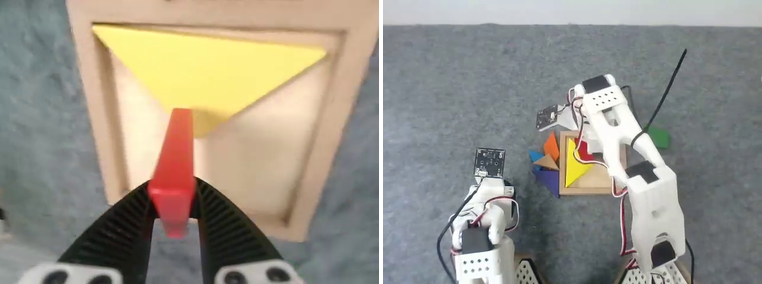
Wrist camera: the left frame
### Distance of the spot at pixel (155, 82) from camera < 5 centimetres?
nope

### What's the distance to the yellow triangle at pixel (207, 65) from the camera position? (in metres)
It's 0.119 metres away.

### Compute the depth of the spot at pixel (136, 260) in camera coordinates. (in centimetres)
It's roughly 8.0 centimetres from the lens.

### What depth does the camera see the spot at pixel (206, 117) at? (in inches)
Roughly 5.2 inches.

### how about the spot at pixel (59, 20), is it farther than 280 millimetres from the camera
nope

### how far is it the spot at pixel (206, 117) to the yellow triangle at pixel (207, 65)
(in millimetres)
About 26 millimetres.

